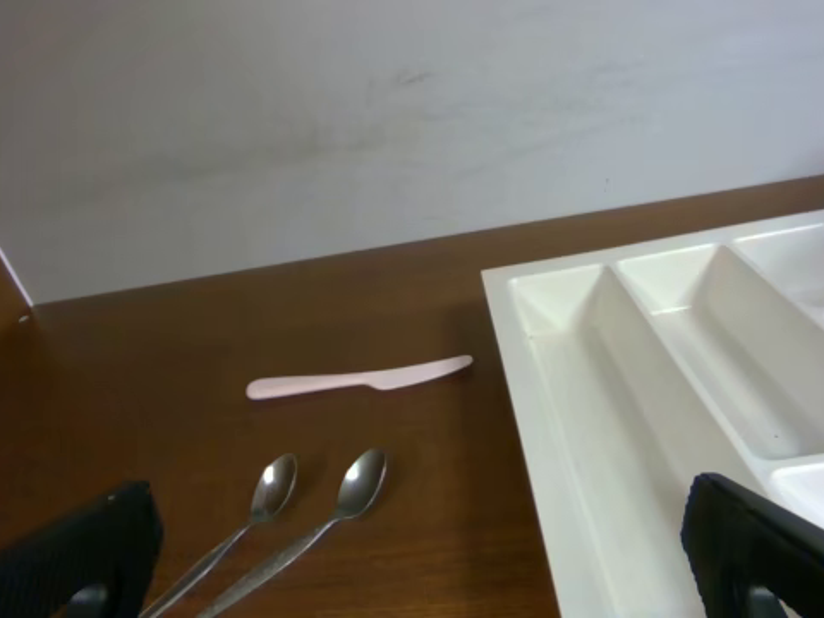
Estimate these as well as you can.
Looking down the gripper's axis, the fingertips are behind the pale plastic knife seen at (270, 387) by 29.2 centimeters.
To reach the pale plastic knife seen at (270, 387), the hand has to go left.
The left/right displacement of the spoon seen at (361, 486) relative to the tool tip is 3.6 centimeters to the left.
